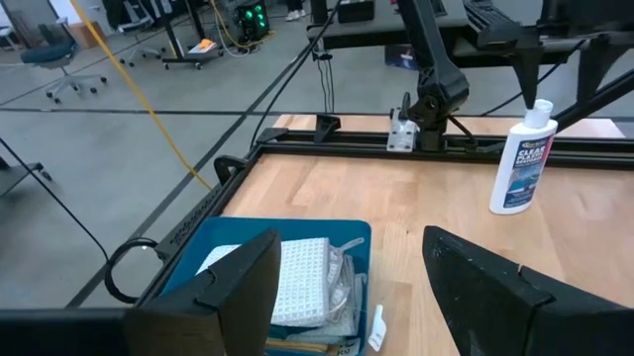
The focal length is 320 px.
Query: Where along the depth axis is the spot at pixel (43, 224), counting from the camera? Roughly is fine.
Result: Approx. 200 centimetres.
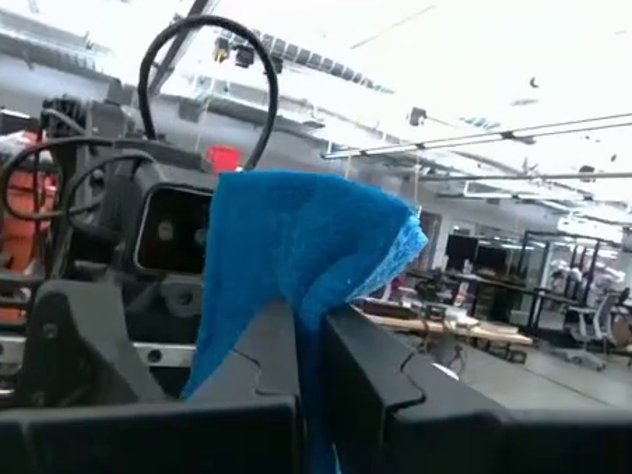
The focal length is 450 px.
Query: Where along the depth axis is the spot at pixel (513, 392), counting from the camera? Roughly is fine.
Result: Approx. 409 centimetres.
